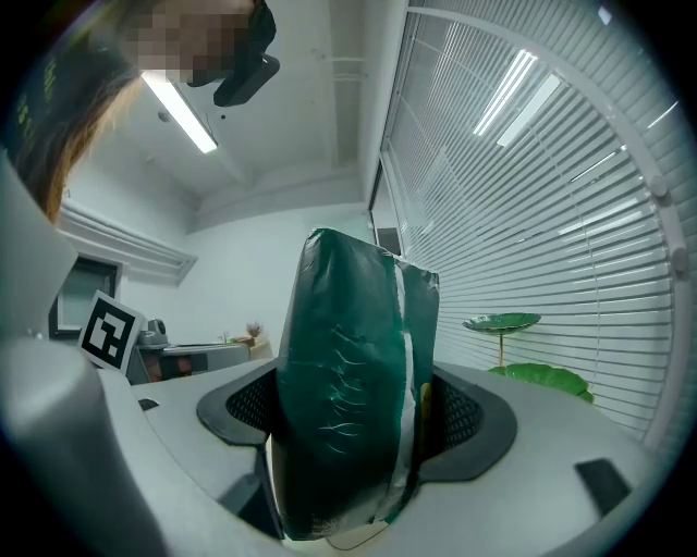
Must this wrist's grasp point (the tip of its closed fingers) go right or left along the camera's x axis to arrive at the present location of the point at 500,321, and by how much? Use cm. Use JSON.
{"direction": "right", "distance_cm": 34.5}

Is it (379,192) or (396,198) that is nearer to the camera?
(396,198)

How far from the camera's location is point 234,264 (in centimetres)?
209.7

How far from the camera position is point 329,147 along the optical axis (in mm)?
2187

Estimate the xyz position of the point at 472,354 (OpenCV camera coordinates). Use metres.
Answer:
(0.474, 0.293, 0.518)

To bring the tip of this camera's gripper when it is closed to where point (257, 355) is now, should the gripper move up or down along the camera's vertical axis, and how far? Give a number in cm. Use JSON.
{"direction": "down", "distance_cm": 95.3}

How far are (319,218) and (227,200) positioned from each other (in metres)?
1.804

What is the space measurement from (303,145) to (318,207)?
3.767 feet

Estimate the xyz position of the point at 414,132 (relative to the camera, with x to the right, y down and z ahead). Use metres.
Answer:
(0.376, -0.854, 0.731)

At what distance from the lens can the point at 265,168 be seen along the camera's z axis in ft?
7.901

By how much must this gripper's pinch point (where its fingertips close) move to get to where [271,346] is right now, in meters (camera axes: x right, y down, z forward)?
(-0.992, 0.819, 1.804)

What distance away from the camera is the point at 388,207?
2.235 meters

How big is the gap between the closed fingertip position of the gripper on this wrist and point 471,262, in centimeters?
62.9

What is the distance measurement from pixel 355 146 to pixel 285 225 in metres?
1.800

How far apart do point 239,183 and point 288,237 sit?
65.63 inches

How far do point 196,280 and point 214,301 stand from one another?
55.1cm

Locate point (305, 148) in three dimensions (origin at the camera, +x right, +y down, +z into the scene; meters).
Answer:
(-0.727, -2.152, 2.250)

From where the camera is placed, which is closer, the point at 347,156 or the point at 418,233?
the point at 418,233

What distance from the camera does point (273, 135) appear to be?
6.104ft

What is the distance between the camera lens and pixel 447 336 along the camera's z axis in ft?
2.261

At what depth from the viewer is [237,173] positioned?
210.8 centimetres

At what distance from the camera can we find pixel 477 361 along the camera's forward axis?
0.486 metres

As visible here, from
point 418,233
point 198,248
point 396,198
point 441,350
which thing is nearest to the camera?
point 441,350

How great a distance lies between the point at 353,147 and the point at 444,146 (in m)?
2.495

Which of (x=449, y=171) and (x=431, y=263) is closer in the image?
(x=449, y=171)

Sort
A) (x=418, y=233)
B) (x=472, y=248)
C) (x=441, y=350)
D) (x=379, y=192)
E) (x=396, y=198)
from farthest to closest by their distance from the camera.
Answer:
(x=379, y=192) > (x=396, y=198) > (x=418, y=233) > (x=441, y=350) > (x=472, y=248)

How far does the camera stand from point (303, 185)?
239.5cm
